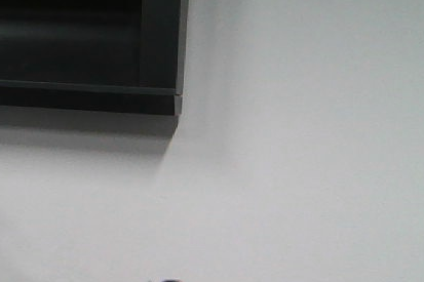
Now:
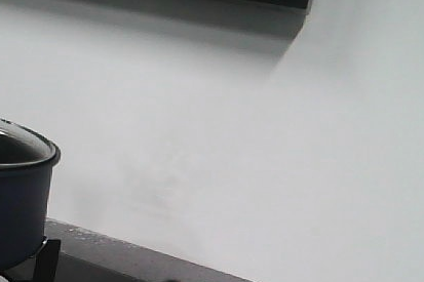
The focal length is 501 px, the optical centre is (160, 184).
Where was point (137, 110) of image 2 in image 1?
[28, 225]
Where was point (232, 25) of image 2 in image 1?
[110, 128]
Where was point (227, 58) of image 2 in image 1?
[111, 162]
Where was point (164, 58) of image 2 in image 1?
[48, 169]
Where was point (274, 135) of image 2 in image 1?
[172, 231]
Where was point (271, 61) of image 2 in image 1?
[156, 158]
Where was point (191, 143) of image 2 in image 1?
[90, 250]
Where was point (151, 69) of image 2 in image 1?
[36, 181]
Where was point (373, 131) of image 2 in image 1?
[264, 214]
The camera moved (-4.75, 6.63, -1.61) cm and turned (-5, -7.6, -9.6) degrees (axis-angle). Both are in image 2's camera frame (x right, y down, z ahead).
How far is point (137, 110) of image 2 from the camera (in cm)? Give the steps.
In image 1: (28, 225)
Lens distortion: small
With the camera's turn undone = (28, 225) rotated by (5, 7.6, 9.6) degrees = (96, 164)
Disparity in y = 164 − 110 = 54 px
Pixels from centre = 164 − 184 = -20 px
Depth = (focal length × move down − pixels from centre × move ahead) / disparity = (501 × 6.63 − (-20) × (-1.61)) / 54 = (3321.63 − 32.2) / 54 = 3289.43 / 54 = 60.9 cm
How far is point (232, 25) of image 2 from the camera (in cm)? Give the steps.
In image 1: (110, 128)
Lens distortion: small
With the camera's turn undone = (110, 128) rotated by (5, 7.6, 9.6) degrees = (190, 81)
Disparity in y = 81 − 25 = 56 px
Pixels from centre = 81 − 184 = -103 px
Depth = (focal length × move down − pixels from centre × move ahead) / disparity = (501 × 6.63 − (-103) × (-1.61)) / 56 = (3321.63 − 165.83) / 56 = 3155.8 / 56 = 56.4 cm
